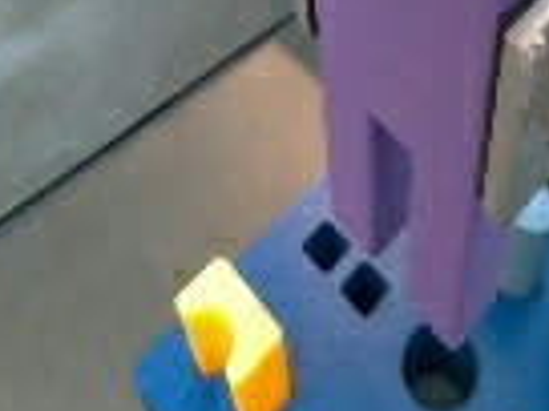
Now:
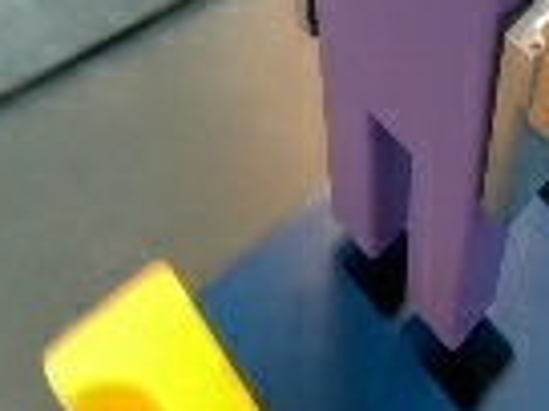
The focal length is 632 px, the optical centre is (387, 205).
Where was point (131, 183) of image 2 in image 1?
[173, 209]
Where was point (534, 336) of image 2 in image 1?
[401, 277]
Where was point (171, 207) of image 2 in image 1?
[199, 222]
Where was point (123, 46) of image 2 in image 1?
[157, 119]
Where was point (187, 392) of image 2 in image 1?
[237, 308]
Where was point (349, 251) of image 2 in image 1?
[305, 241]
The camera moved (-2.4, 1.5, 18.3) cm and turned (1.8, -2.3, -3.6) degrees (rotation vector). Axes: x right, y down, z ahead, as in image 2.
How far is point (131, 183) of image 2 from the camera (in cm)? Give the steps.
In image 1: (173, 209)
Lens distortion: small
Without the rotation = (173, 209) rotated by (-1.8, 2.3, 3.6) degrees = (200, 216)
Disparity in x = 200 - 131 = 69 px
Pixels from centre = 200 - 387 = -187 px
Depth = (focal length * move right - pixels from centre * move ahead) / disparity = (632 * (-2.4) - (-187) * 18.3) / 69 = (-1516.8 - (-3422.1)) / 69 = 1905.3 / 69 = 27.6 cm
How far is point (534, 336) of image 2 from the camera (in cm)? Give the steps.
In image 1: (401, 277)
Lens distortion: small, but non-square pixels can throw off triangulation
Depth ~ 19.0 cm
